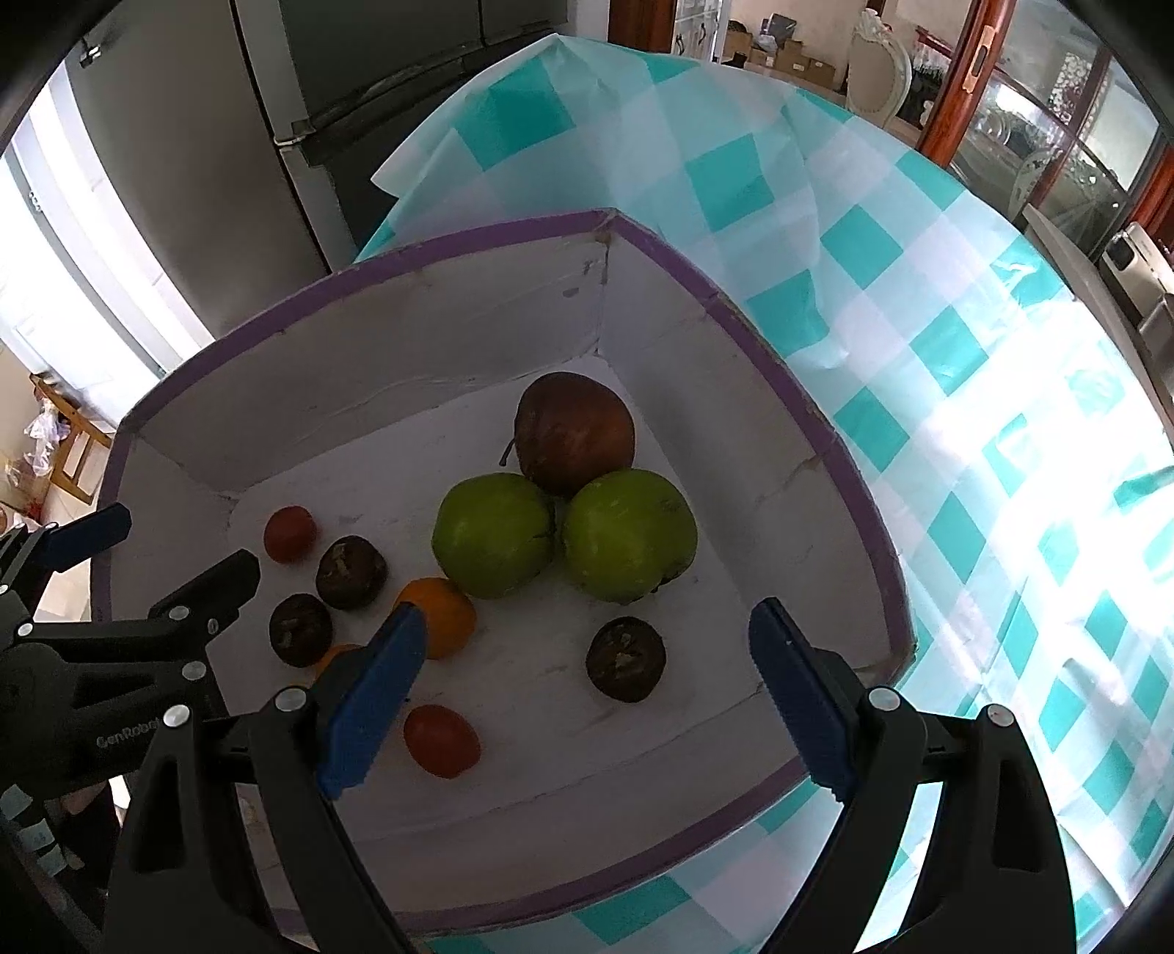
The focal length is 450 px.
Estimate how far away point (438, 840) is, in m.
0.16
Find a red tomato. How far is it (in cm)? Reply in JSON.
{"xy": [441, 740], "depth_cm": 16.6}
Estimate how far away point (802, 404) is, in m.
0.16
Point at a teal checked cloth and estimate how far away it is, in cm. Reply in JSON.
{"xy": [917, 309], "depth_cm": 27.2}
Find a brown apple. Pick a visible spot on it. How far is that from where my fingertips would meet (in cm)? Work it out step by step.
Where the fingertips would meet: pixel (592, 611), depth ~ 12.9 cm
Brown apple: pixel (573, 431), depth ~ 20.1 cm
Forward = object depth - fingertip depth = 20.1 - 12.9 = 7.2 cm
Right of the fingertips ~ -0.8 cm
Down from the fingertips ~ -6.1 cm
Distance = sqrt(forward**2 + right**2 + down**2) = sqrt(7.2**2 + (-0.8)**2 + (-6.1)**2) = 9.5 cm
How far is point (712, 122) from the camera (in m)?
0.18
